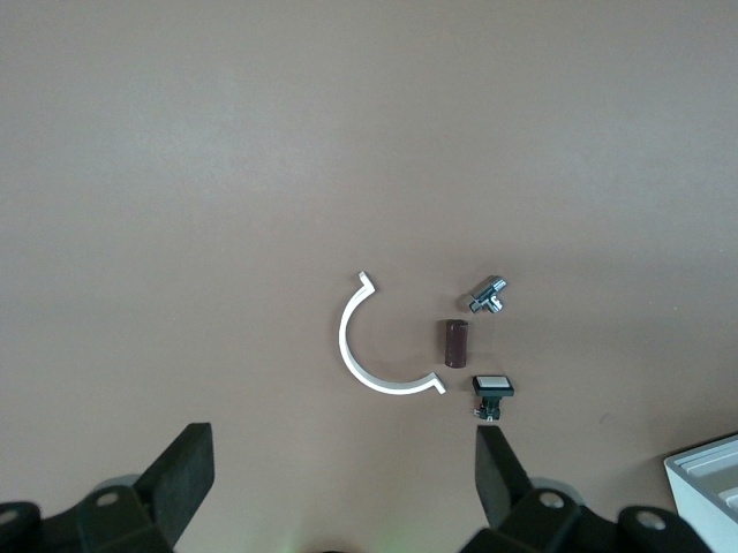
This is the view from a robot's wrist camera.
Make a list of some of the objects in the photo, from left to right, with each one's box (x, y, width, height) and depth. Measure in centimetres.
- white curved plastic part: [339, 272, 106, 123], 61.5 cm
- dark brown cylinder: [445, 319, 23, 50], 59.7 cm

